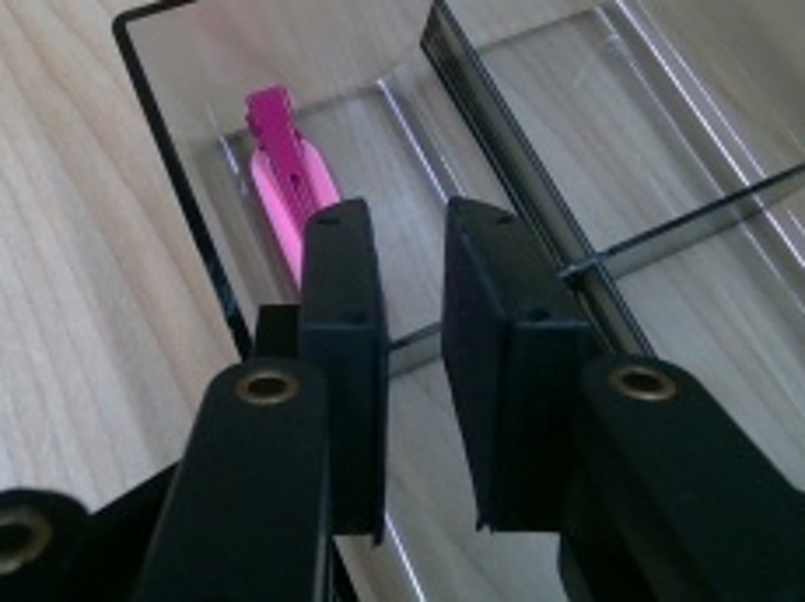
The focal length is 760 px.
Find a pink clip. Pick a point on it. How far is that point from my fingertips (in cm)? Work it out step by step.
Where the fingertips would meet: at (401, 268), depth ≈ 11.2 cm
Pink clip: at (288, 169), depth ≈ 15.1 cm
Ahead = object depth - fingertip depth = 15.1 - 11.2 = 3.9 cm
Right of the fingertips ≈ -1.9 cm
Down from the fingertips ≈ -1.7 cm
Straight-line distance = √(ahead² + right² + down²) = √(3.9² + (-1.9)² + (-1.7)²) = 4.7 cm
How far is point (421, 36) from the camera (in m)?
0.162
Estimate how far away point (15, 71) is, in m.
0.167
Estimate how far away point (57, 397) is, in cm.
14.0
